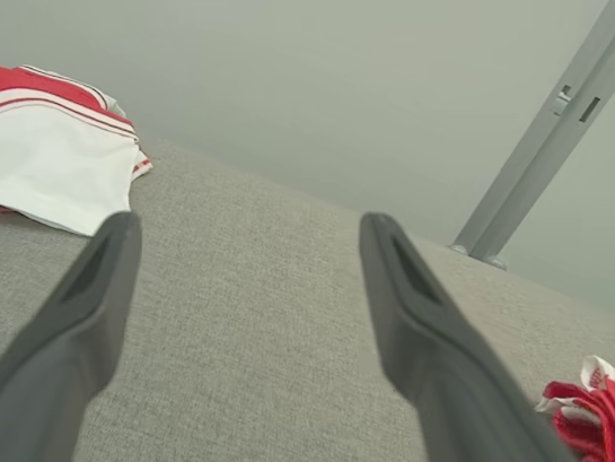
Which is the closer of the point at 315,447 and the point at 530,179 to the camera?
the point at 315,447

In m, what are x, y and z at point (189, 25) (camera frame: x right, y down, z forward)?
(-0.154, -0.270, 0.695)

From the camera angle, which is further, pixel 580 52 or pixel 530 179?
pixel 530 179

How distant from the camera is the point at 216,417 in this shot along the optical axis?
0.826 feet

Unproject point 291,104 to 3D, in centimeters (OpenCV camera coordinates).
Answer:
(-2.2, -17.4, 74.9)

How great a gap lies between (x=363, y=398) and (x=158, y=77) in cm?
57.4

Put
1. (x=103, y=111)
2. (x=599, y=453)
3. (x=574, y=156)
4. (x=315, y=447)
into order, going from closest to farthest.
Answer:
(x=315, y=447), (x=599, y=453), (x=103, y=111), (x=574, y=156)

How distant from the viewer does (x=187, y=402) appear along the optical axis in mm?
251

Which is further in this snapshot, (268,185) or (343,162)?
(343,162)

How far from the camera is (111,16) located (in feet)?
2.26

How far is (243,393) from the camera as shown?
26.8cm

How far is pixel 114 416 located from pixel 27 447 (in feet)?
0.61

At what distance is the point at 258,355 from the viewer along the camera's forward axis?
0.29m

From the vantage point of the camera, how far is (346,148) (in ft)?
2.55

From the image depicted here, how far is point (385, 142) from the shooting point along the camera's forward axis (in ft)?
2.54

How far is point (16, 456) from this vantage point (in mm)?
59

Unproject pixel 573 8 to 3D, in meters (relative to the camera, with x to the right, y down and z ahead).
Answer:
(0.317, -0.267, 0.687)

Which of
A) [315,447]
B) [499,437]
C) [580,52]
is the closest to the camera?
[499,437]

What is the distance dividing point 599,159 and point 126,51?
655mm

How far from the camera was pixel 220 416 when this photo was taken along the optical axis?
253 mm

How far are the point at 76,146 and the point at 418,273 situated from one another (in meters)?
0.29

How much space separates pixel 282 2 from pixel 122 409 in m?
0.58

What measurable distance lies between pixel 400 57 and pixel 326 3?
0.381 ft
